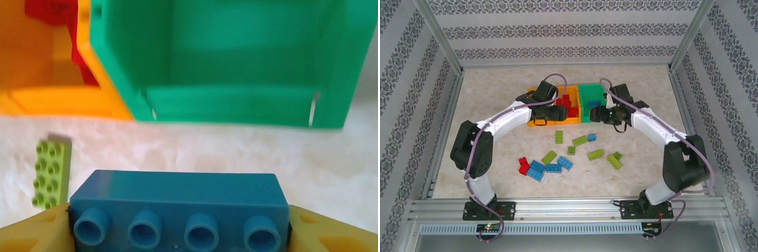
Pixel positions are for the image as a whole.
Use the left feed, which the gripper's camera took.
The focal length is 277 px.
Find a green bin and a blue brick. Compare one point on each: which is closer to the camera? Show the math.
Green bin: pixel (234, 103), depth ≈ 15.0 cm
Blue brick: pixel (178, 194), depth ≈ 8.0 cm
Compare the depths: 8.0 < 15.0
Closer: blue brick
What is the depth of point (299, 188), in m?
0.173
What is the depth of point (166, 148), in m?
0.211
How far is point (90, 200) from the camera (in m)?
0.079
